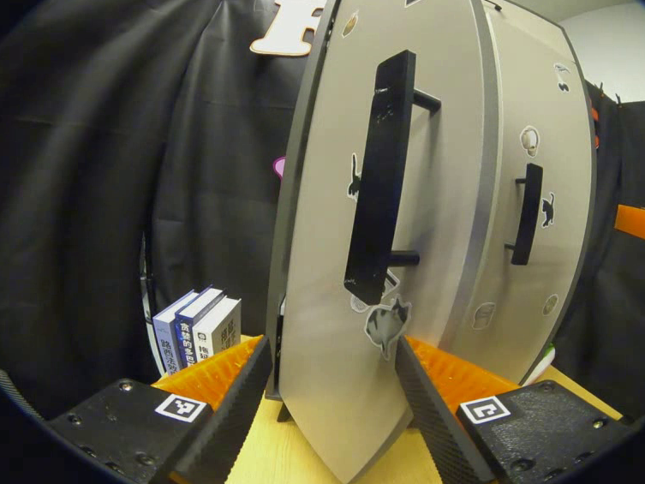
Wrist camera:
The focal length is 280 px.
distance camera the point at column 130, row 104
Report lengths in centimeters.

41.1

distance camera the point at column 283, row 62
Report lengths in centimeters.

60.1

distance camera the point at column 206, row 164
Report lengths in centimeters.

66.2

